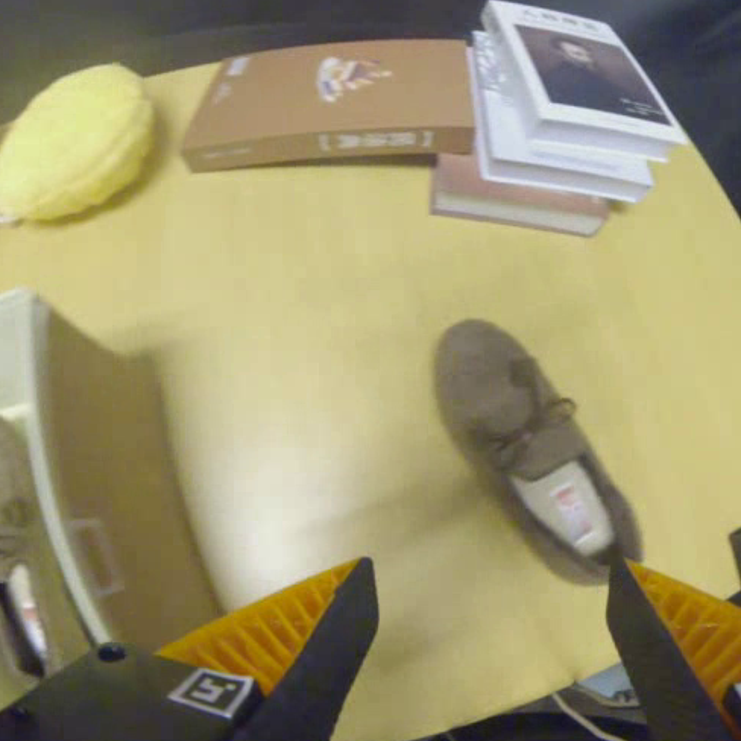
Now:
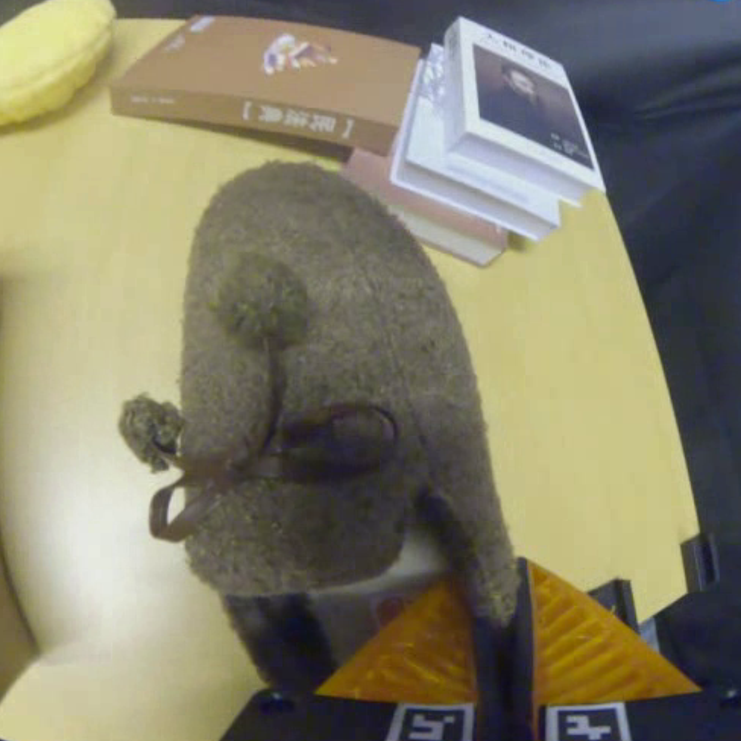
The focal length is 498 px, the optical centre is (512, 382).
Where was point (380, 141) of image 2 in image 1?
[461, 143]
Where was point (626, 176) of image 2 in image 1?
[700, 109]
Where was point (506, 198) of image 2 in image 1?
[596, 171]
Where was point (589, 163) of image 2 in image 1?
[665, 119]
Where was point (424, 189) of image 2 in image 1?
[516, 178]
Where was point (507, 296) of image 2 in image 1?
[620, 260]
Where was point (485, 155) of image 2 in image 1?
[565, 135]
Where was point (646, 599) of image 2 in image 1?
out of view
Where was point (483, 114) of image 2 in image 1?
[551, 97]
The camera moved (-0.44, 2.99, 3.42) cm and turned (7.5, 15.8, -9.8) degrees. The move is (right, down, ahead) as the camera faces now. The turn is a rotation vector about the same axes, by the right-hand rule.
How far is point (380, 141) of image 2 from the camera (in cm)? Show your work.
Same point in image 1: (461, 143)
Lens distortion: too large to triangulate
Depth ≈ 36.4 cm
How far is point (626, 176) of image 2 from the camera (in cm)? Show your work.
Same point in image 1: (700, 109)
Lens distortion: too large to triangulate
Depth ≈ 97.9 cm
